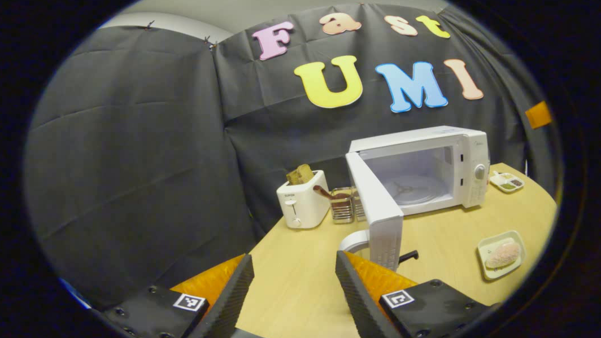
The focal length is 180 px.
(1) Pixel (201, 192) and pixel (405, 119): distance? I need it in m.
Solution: It comes to 1.101 m.
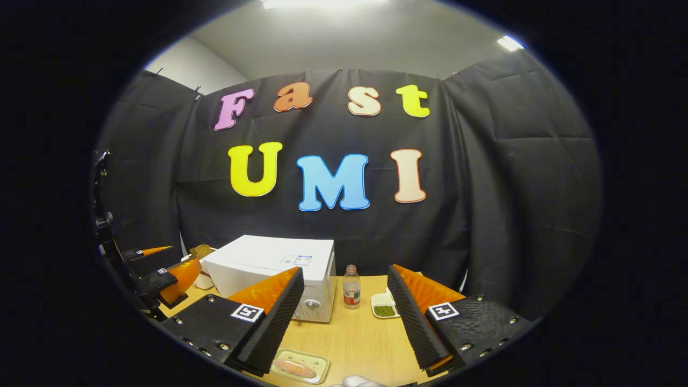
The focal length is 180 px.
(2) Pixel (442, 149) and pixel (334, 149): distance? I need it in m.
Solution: It comes to 0.584 m.
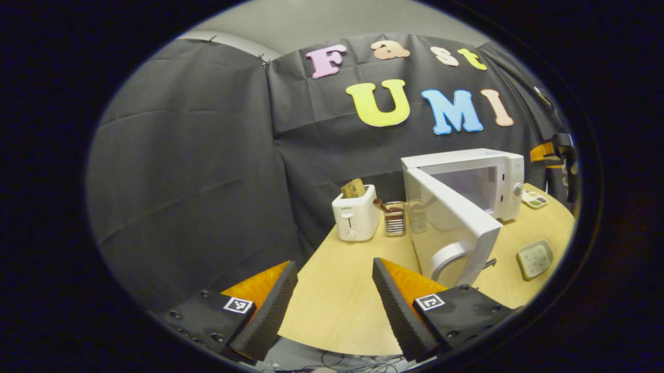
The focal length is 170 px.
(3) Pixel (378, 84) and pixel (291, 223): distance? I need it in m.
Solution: It comes to 1.062 m.
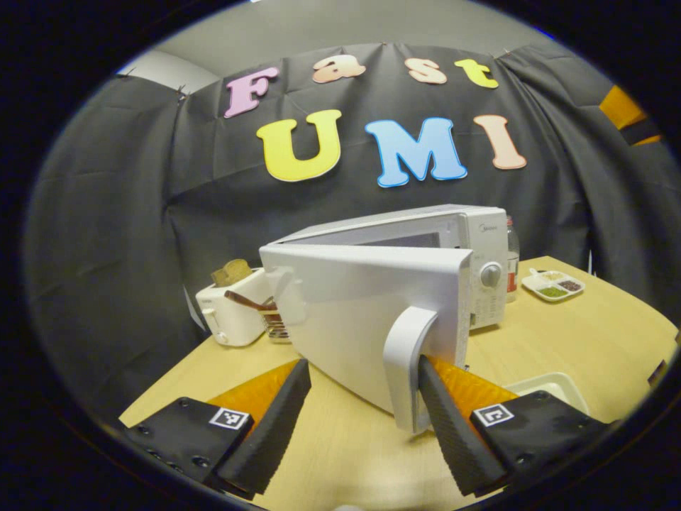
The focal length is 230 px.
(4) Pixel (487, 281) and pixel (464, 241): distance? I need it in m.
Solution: It comes to 0.094 m.
